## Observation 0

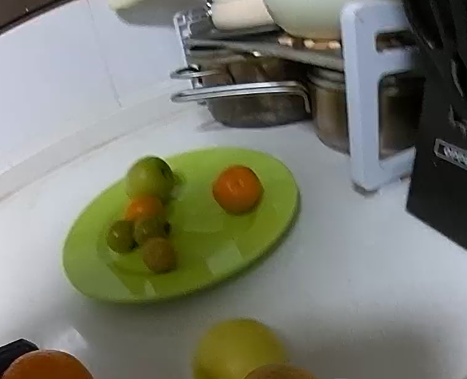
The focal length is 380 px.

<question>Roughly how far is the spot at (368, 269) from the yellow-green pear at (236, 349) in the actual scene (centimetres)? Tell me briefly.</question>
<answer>I'd say 12.8 cm.</answer>
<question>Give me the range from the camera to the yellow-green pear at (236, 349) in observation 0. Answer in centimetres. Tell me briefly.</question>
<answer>About 16.8 cm from the camera.</answer>
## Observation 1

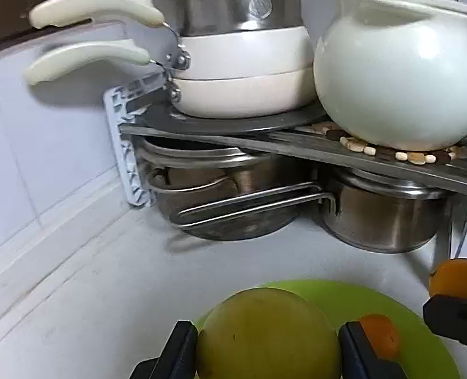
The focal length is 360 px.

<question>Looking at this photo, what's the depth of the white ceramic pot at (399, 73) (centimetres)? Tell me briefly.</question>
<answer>Looks like 22.4 cm.</answer>
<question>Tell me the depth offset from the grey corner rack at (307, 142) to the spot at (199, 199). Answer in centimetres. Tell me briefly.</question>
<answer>By about 5.1 cm.</answer>
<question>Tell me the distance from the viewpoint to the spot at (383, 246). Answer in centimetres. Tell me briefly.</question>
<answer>It's about 34.7 cm away.</answer>
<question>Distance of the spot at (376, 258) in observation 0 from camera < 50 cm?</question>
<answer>Yes.</answer>
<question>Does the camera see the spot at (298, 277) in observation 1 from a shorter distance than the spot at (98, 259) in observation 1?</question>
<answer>Yes.</answer>
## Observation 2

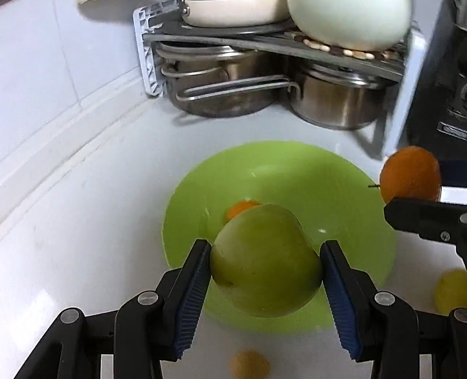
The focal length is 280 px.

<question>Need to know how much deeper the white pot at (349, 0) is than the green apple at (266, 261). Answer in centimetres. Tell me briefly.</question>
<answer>11.0 cm farther.</answer>
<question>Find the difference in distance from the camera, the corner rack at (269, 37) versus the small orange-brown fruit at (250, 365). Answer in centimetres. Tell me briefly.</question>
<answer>It's 14.5 cm deeper.</answer>
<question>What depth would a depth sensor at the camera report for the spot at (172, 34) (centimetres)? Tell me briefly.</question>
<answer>Looks like 33.8 cm.</answer>
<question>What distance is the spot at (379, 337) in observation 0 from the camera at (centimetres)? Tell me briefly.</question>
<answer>Estimated at 20.2 cm.</answer>
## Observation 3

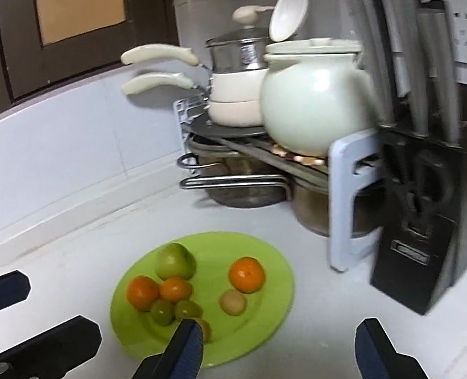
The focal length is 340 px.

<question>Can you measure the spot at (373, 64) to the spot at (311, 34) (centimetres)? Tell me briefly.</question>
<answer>It comes to 35.3 cm.</answer>
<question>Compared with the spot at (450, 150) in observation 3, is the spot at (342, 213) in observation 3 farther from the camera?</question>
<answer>Yes.</answer>
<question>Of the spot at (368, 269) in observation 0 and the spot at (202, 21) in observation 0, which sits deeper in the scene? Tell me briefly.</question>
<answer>The spot at (202, 21) in observation 0, by depth.</answer>
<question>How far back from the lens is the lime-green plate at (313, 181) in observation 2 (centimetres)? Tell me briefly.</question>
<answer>29.7 cm, roughly.</answer>
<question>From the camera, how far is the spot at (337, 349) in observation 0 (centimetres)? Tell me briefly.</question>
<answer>The camera is 20.2 cm from the spot at (337, 349) in observation 0.</answer>
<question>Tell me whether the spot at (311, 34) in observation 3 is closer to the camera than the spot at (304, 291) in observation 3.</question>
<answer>No.</answer>
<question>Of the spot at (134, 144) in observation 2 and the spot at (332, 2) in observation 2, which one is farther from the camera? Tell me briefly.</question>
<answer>the spot at (134, 144) in observation 2</answer>
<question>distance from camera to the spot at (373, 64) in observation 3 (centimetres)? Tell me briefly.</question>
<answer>About 23.1 cm.</answer>
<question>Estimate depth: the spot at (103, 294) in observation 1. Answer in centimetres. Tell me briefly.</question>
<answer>The camera is 33.9 cm from the spot at (103, 294) in observation 1.</answer>
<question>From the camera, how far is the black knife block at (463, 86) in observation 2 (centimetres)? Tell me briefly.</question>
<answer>I'd say 21.1 cm.</answer>
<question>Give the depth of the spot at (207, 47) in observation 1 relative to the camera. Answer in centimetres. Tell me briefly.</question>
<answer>Approximately 32.6 cm.</answer>
